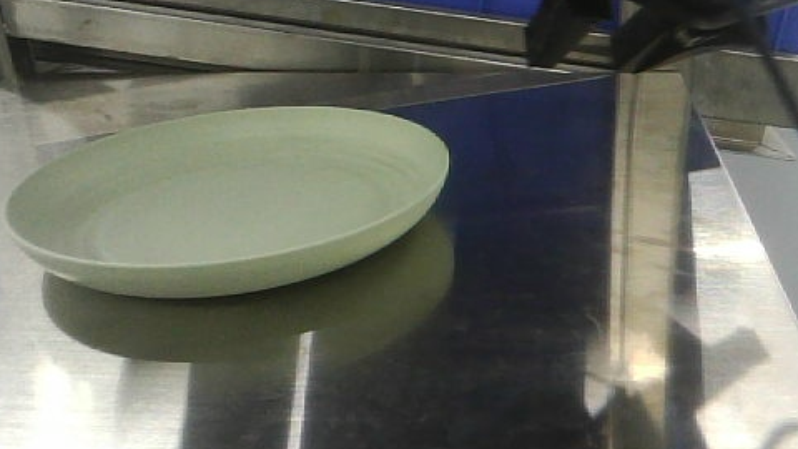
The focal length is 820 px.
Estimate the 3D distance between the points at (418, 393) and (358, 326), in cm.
8.4
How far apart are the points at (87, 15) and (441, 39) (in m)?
0.324
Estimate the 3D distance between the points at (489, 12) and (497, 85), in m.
0.072
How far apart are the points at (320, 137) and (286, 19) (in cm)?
29.9
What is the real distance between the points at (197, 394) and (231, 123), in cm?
22.7
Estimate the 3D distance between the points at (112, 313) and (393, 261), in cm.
13.2
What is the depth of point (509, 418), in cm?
29.7
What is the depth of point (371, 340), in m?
0.388
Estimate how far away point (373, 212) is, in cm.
45.2
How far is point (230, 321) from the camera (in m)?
0.371
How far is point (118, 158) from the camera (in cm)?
49.3
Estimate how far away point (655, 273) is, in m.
0.391
